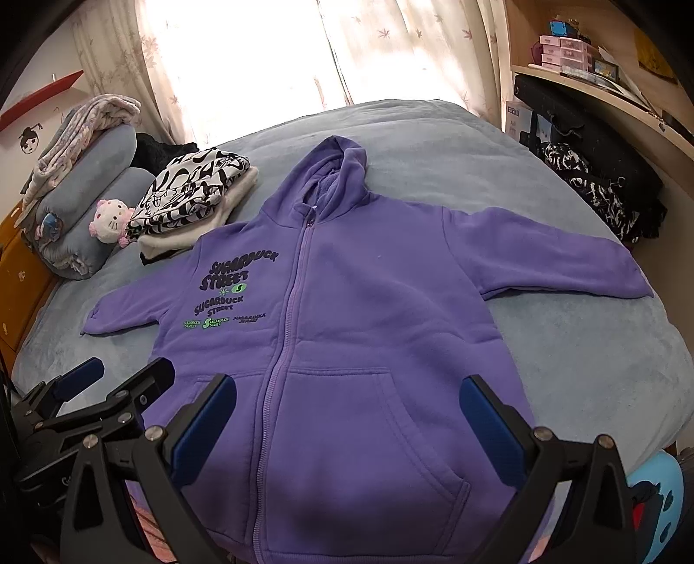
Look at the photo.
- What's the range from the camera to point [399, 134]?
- About 69.0 cm
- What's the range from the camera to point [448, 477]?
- About 15.6 cm
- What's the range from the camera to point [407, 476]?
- About 16.7 cm
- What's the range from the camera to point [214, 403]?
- About 8.9 cm
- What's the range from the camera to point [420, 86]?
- About 98.4 cm
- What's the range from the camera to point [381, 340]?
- About 28.3 cm
